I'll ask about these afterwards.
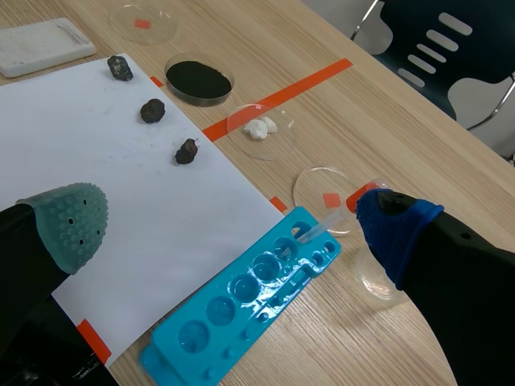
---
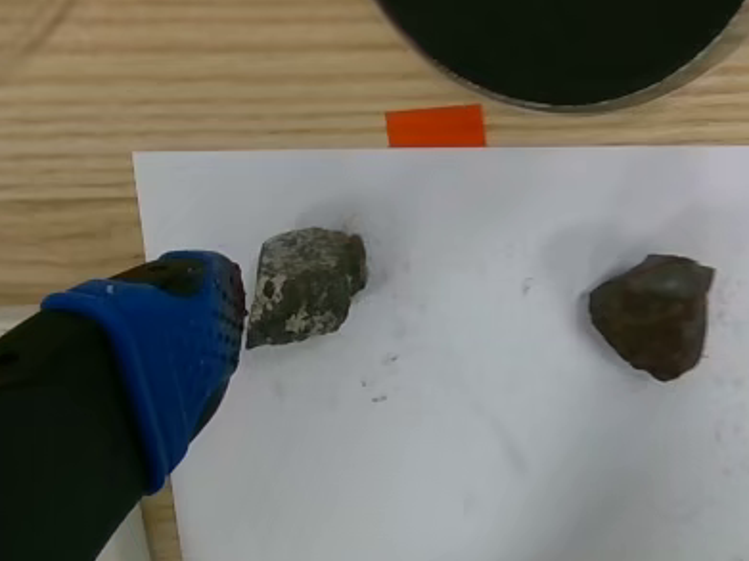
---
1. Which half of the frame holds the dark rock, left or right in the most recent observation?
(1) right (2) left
1
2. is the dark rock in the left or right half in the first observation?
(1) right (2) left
2
